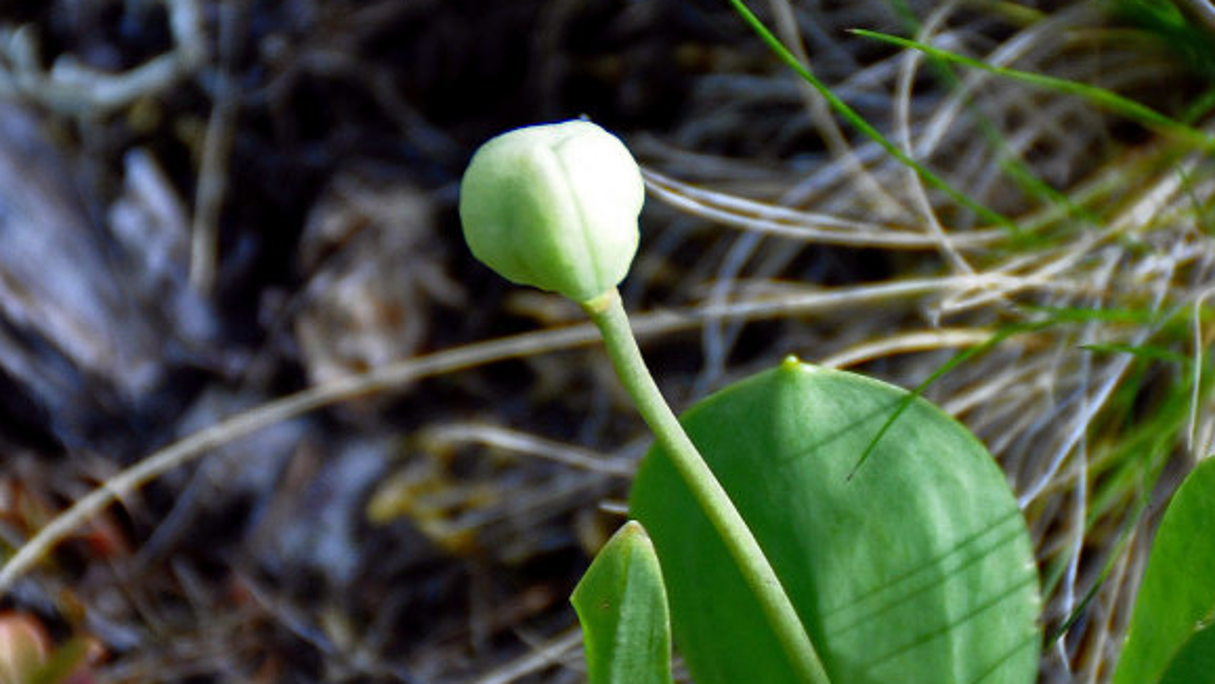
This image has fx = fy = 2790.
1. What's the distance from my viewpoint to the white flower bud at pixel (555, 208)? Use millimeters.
229 mm.
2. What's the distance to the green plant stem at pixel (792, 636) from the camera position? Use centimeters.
24.9 cm.
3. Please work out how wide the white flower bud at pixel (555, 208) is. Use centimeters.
1.5 cm.
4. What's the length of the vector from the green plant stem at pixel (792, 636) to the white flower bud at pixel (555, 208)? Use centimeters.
4.6 cm.
